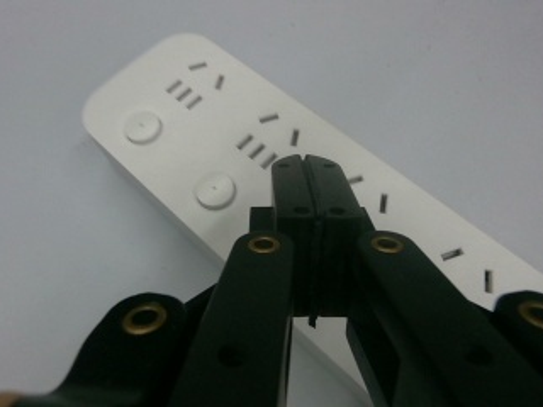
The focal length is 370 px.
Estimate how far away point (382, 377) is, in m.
0.067
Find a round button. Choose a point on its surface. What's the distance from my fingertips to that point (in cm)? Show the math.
Where the fingertips would meet: pixel (309, 210), depth: about 11.2 cm
Round button: pixel (214, 190), depth: about 13.5 cm
Forward = object depth - fingertip depth = 13.5 - 11.2 = 2.3 cm
Right of the fingertips: about -3.2 cm
Down from the fingertips: about -0.7 cm
Total distance = sqrt(forward^2 + right^2 + down^2) = sqrt(2.3^2 + (-3.2)^2 + (-0.7)^2) = 4.0 cm
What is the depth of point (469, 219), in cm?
16.0
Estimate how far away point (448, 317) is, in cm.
5.7
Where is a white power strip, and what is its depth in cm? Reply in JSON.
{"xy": [190, 119], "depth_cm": 14.9}
